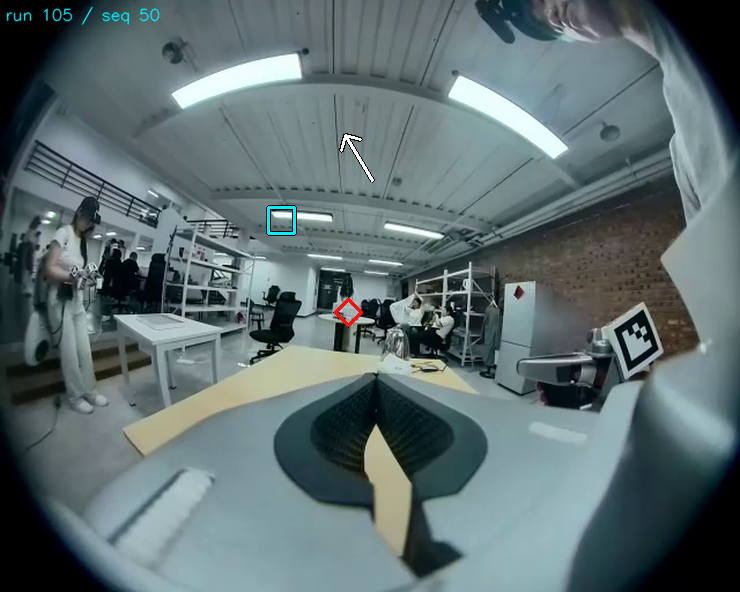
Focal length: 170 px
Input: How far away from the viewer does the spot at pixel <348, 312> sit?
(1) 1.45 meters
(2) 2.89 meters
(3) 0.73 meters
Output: (2) 2.89 meters
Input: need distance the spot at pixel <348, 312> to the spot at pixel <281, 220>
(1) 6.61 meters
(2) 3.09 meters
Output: (2) 3.09 meters
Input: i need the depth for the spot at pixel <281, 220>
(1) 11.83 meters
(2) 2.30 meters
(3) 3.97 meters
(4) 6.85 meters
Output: (3) 3.97 meters
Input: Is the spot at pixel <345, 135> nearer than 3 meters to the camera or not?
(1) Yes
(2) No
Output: (1) Yes
